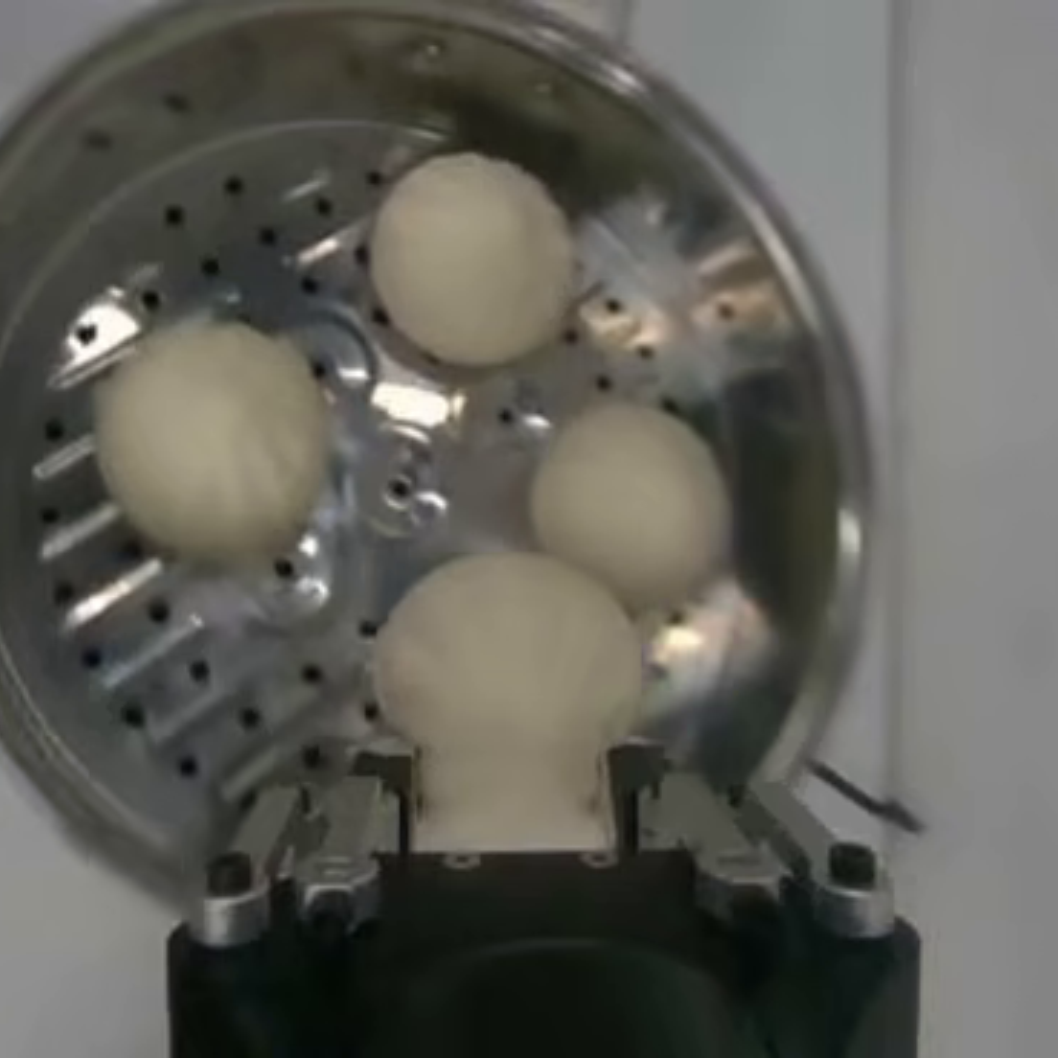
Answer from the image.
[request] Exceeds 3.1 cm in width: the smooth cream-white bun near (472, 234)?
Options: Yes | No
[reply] Yes
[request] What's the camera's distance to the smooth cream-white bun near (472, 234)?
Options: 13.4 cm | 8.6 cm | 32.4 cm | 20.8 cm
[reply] 32.4 cm
